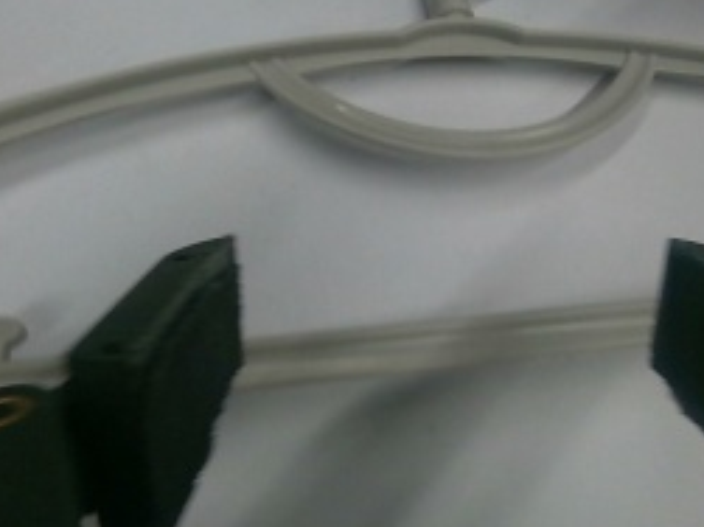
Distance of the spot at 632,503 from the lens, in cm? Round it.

14 cm

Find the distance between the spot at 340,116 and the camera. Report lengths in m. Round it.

0.18 m

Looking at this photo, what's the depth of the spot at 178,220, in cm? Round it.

17 cm

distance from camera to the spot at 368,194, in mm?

172 mm

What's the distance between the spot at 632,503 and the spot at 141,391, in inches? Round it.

5 in

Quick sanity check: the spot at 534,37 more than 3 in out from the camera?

yep

